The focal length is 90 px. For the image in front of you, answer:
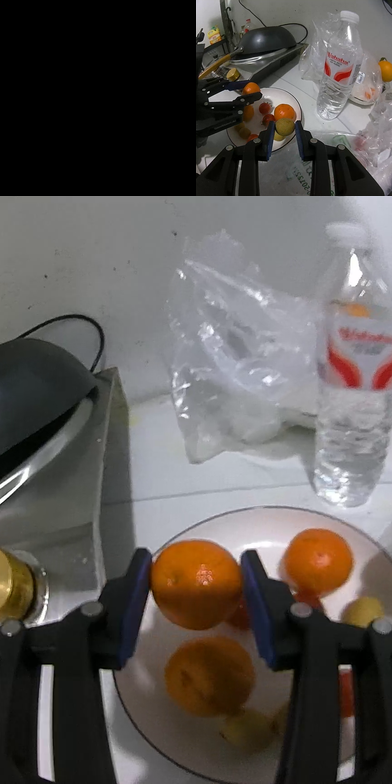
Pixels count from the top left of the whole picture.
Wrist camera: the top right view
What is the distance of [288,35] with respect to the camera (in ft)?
1.151

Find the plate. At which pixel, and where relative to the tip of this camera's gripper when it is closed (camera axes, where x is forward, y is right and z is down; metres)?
[298,104], offset (0.080, 0.021, -0.023)

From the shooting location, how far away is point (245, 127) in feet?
0.620

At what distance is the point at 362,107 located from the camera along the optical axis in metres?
0.235

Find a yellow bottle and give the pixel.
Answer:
[213,37]

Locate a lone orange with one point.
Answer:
(386, 71)

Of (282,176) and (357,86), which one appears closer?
(282,176)

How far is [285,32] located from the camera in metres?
0.341

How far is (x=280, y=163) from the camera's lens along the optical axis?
0.142 metres

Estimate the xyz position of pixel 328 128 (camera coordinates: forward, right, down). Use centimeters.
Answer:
(19.8, 8.2, 7.1)

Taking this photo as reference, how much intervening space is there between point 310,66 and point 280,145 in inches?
9.60

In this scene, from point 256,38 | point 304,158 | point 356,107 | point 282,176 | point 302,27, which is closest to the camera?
point 304,158

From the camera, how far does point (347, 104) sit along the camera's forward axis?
0.247m

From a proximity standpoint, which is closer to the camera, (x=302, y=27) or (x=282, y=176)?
(x=282, y=176)

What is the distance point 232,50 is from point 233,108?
40.19 inches

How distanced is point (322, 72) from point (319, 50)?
6.2 cm

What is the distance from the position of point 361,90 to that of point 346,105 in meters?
0.064

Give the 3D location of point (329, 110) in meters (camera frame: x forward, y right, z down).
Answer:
(0.192, 0.079, 0.026)

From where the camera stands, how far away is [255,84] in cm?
18.1

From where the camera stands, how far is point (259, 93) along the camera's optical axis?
16.9 cm

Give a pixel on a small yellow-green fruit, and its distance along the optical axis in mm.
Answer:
[285,126], 110 mm

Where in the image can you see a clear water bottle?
(340, 75)
